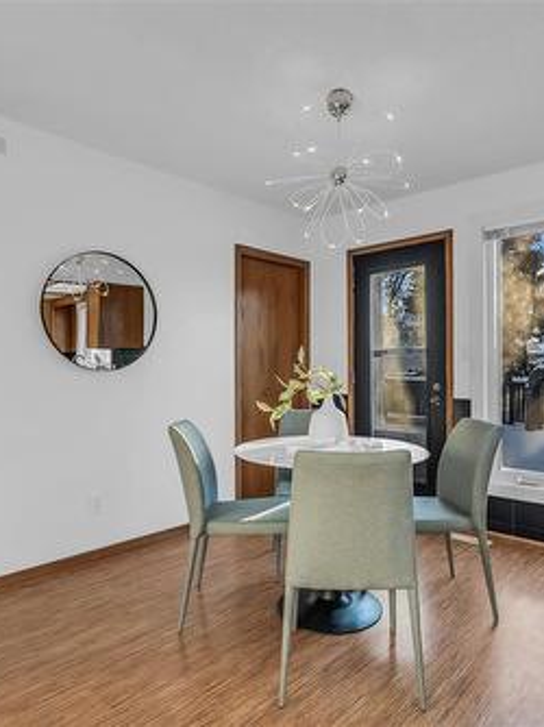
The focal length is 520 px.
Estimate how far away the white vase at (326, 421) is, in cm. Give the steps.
Edges: (330, 395), (330, 442)
Actual span: about 24.7 cm
Apparent span = 442 - 395 = 47 px
Depth = focal length * actual span / apparent span = 520 * 24.7 / 47 = 273.3 cm
